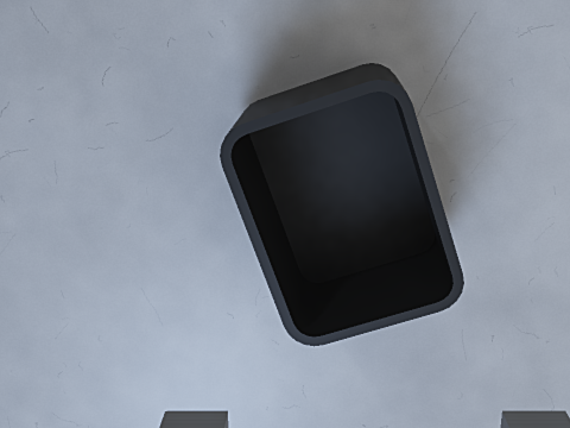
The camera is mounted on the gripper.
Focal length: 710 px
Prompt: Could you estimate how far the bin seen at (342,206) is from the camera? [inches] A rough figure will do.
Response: 14

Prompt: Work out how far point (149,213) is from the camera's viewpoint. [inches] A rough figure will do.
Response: 15

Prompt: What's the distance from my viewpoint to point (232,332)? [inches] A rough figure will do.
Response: 15

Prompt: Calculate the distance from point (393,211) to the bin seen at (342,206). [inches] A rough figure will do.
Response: 1

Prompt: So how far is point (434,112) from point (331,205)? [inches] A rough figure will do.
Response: 3

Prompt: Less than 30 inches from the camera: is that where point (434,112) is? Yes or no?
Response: Yes

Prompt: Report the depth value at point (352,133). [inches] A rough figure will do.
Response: 14

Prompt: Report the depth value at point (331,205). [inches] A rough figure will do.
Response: 14

